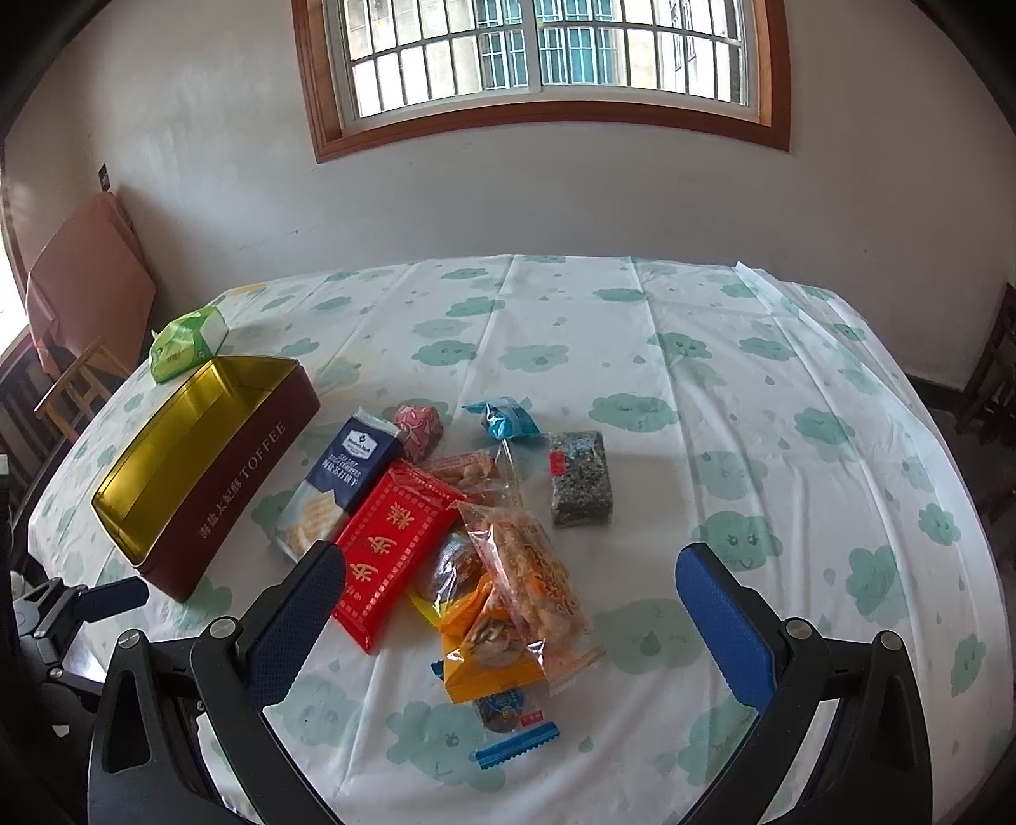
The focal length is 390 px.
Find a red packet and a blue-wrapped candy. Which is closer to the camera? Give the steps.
Red packet: at (407, 514), depth ≈ 22.0 cm
Blue-wrapped candy: at (506, 419), depth ≈ 27.2 cm
Depths: 22.0 < 27.2
Answer: red packet
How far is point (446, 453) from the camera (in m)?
0.292
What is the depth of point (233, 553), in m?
0.236
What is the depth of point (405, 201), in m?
1.122
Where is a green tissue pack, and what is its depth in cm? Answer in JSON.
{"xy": [195, 336], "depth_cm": 44.0}
